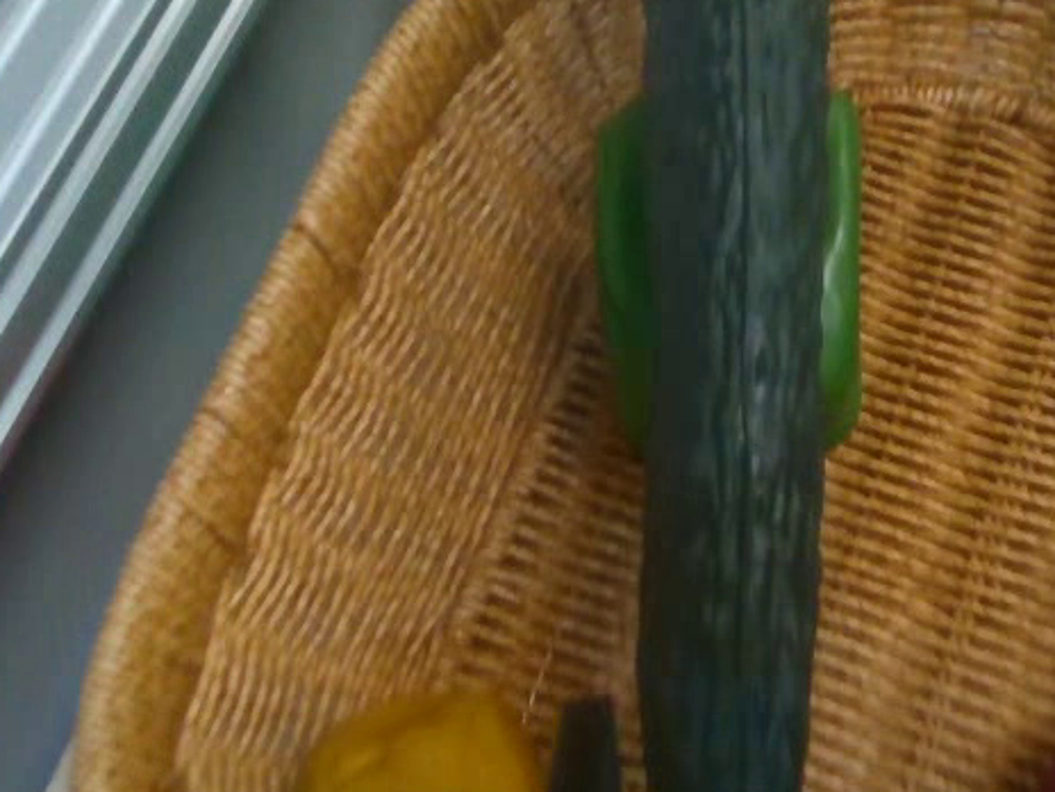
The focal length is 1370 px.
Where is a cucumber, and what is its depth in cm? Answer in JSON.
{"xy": [735, 94], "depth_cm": 26.4}
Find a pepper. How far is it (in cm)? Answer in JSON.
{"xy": [624, 271], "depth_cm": 30.0}
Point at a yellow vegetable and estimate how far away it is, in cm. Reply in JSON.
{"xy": [421, 765], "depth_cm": 27.2}
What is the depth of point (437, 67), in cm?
33.3
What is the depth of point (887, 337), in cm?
35.3
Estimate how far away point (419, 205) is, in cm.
33.5
